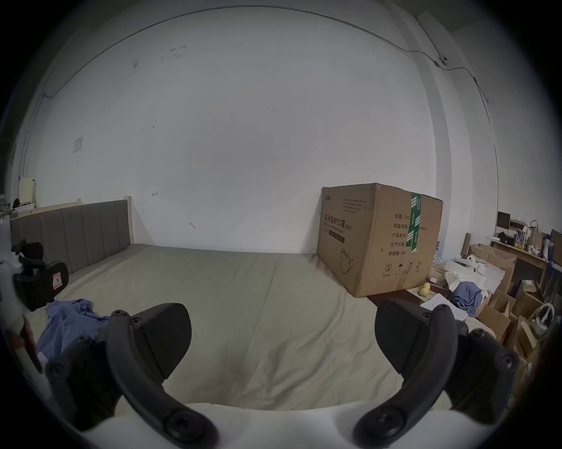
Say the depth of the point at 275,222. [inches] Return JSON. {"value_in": 46.3}
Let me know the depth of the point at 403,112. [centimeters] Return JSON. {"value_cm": 110.1}
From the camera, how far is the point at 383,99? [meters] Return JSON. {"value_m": 1.063}
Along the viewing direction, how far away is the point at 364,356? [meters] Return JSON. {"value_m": 0.331}
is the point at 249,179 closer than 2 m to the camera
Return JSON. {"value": true}
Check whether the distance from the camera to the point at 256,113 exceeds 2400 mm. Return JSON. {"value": false}
